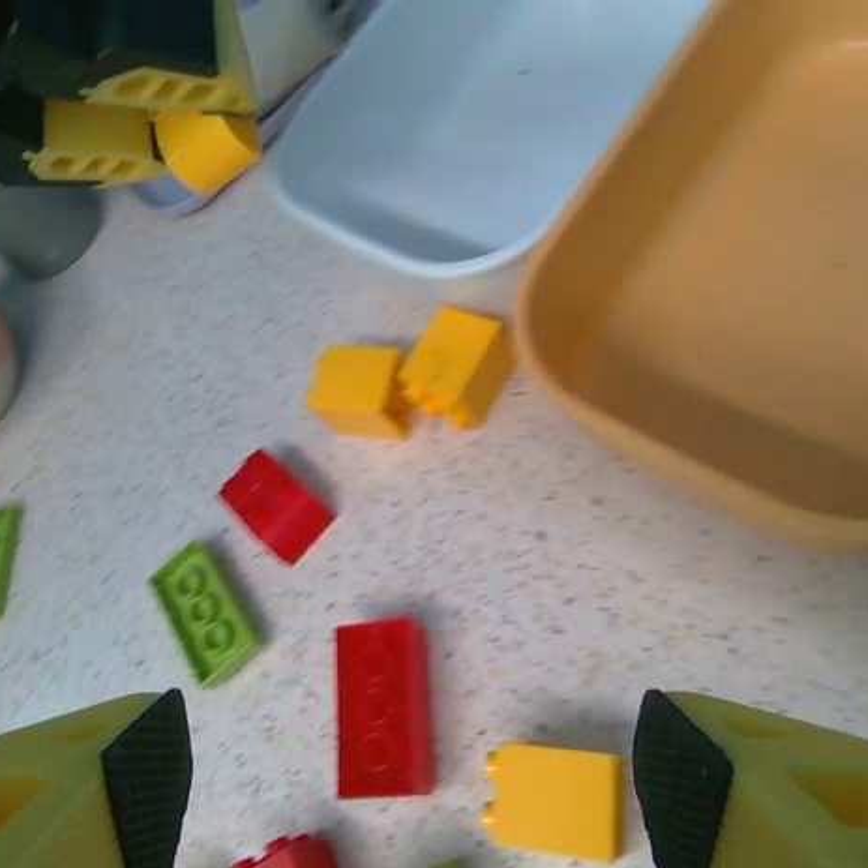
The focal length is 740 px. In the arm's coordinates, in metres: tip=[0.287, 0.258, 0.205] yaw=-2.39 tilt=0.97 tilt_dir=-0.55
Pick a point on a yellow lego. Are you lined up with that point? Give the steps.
Yellow lego: at (555, 801)
Spot straight below the gripper: (598, 780)
Offset right in the image: about -0.014 m
Offset up in the image: about -0.006 m
Image right, in the arm's axes = (cos(yaw), sin(yaw)) = (cos(-2.39), sin(-2.39)) = (-0.731, -0.683)
Image up, in the arm's axes = (-sin(yaw), cos(yaw)) = (0.683, -0.731)
Move = offset right * image right + offset up * image up = -0.014 * (-0.731, -0.683) + (-0.006) * (0.683, -0.731) = (0.006, 0.014) m
Target = tip + move = (0.287, 0.258) + (0.006, 0.014) = (0.293, 0.272) m
Distance to move = sqrt(0.006^2 + 0.014^2) = 0.015 m
Lined up (within 0.02 m)? 0.015 < 0.02, so yes
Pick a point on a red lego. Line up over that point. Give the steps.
Red lego: at (383, 705)
Spot straight below the gripper: (598, 780)
Offset right in the image: about -0.077 m
Offset up in the image: about 0.029 m
Image right, in the arm's axes = (cos(yaw), sin(yaw)) = (cos(-2.39), sin(-2.39)) = (-0.731, -0.683)
Image up, in the arm's axes = (-sin(yaw), cos(yaw)) = (0.683, -0.731)
Move = offset right * image right + offset up * image up = -0.077 * (-0.731, -0.683) + 0.029 * (0.683, -0.731) = (0.076, 0.031) m
Target = tip + move = (0.287, 0.258) + (0.076, 0.031) = (0.363, 0.289) m
Distance to move = sqrt(0.076^2 + 0.031^2) = 0.082 m
Lined up before the move (within 0.02 m)? 0.082 >= 0.02, so no
